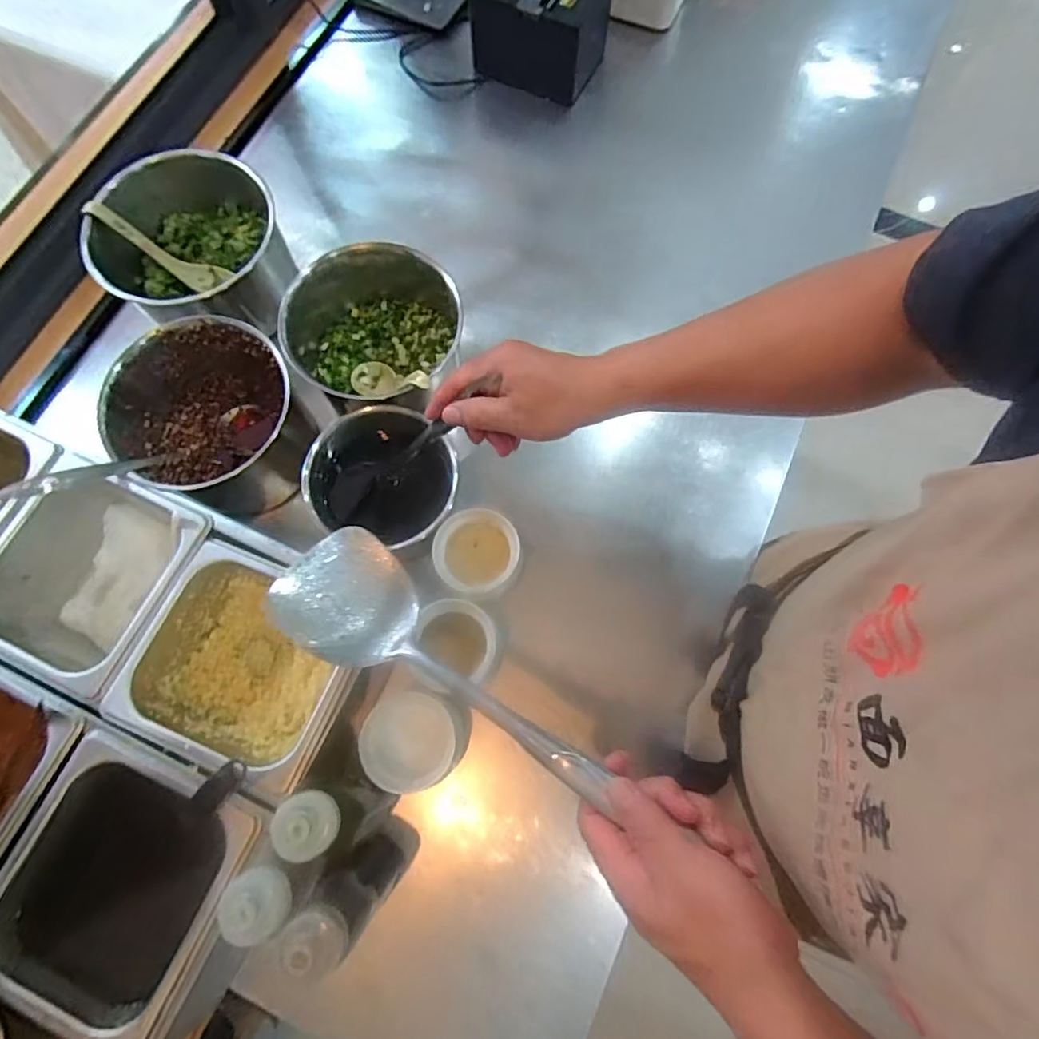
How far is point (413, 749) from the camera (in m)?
0.493
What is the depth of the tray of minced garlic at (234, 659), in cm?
50.3
